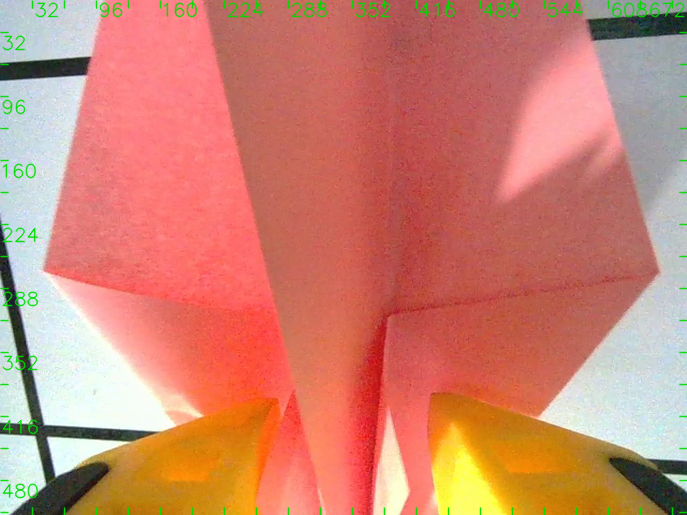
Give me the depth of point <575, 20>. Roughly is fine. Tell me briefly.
I'd say 3 inches.
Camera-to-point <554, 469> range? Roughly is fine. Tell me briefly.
I'd estimate 3 inches.
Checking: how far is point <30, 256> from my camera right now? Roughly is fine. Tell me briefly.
Roughly 4 inches from the viewpoint.
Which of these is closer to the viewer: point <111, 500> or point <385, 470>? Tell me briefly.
That would be point <111, 500>.
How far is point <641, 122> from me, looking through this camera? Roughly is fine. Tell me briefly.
Maybe 3 inches.
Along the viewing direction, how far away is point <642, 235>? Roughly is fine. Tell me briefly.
4 inches.
